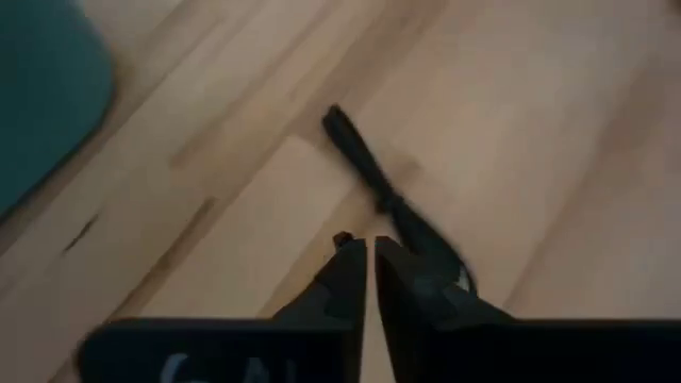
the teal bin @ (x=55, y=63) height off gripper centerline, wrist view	6 centimetres up
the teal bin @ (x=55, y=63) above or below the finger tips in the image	Above
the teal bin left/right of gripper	Left
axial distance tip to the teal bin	8 centimetres
